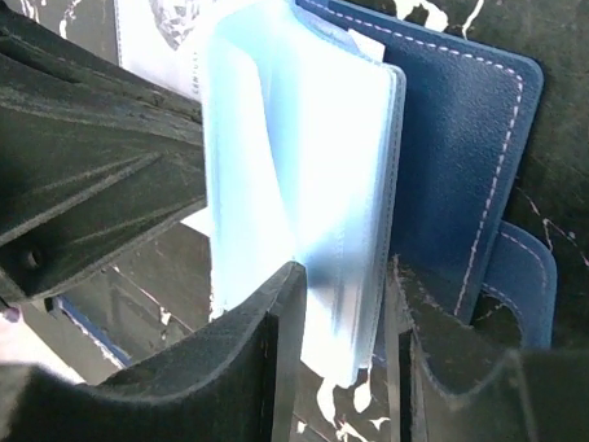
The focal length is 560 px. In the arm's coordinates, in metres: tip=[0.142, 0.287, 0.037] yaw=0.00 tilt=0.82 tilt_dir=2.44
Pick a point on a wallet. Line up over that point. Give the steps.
Wallet: at (467, 100)
Spot straight below the gripper: (342, 272)
Gap right in the image: about 0.025 m
Gap up in the image: about 0.046 m
Image right, in the arm's axes = (cos(yaw), sin(yaw)) = (cos(0.00), sin(0.00)) = (1.000, 0.000)
Image up, in the arm's axes = (-sin(yaw), cos(yaw)) = (0.000, 1.000)
Move = gap right * image right + gap up * image up = 0.025 * (1.000, 0.000) + 0.046 * (0.000, 1.000) = (0.025, 0.046) m
Goal = tip + move = (0.142, 0.287) + (0.025, 0.046) = (0.167, 0.333) m
Length of the move = sqrt(0.025^2 + 0.046^2) = 0.052 m
Lined up already (within 0.02 m)? 0.052 >= 0.02, so no
